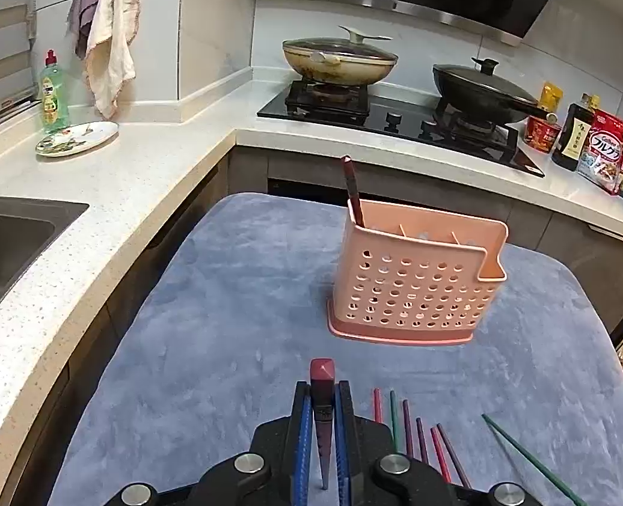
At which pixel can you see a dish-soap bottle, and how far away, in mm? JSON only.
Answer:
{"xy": [52, 95], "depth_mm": 708}

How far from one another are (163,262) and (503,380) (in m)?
0.516

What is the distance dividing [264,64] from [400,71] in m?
0.487

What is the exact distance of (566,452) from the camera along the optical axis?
0.998ft

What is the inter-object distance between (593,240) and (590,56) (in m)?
0.807

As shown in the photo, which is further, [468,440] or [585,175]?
[585,175]

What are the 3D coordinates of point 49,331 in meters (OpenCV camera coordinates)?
(-0.264, 0.070, 0.297)

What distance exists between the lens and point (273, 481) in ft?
0.228

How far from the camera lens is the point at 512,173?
0.809m

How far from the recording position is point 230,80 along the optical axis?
1.044 m

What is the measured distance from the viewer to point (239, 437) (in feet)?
0.993

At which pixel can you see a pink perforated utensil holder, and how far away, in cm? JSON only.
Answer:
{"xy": [414, 280], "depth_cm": 36.2}

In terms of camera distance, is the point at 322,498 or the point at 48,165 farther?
the point at 48,165

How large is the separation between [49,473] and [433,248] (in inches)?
17.97

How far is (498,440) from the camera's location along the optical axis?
0.320 metres

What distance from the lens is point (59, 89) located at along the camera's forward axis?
71.9 cm

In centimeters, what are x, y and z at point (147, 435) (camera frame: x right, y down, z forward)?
(-15.5, 16.4, 28.7)

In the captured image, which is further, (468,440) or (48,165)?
(48,165)

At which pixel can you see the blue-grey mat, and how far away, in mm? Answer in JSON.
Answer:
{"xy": [213, 313], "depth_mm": 419}

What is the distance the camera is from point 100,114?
30.55 inches

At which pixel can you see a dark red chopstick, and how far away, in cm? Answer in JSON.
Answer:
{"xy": [323, 416], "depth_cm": 11.6}
